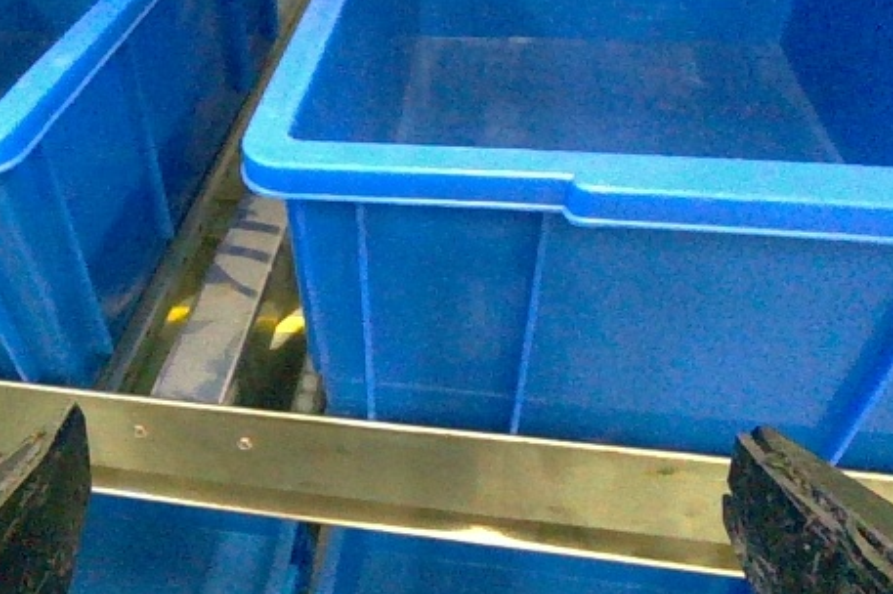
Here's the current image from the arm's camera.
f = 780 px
Quick one: lateral offset from the jaws to the empty box at (595, 196) in millimeters? Just the number. Count right as positive.
73

What is the current distance between the fingertips and the metal rail at (204, 438) in millimeters? Just the number.
290

Along the gripper's forward direction, how far do the fingertips have left to the empty box at (595, 196) in millimeters? Just the number.
152

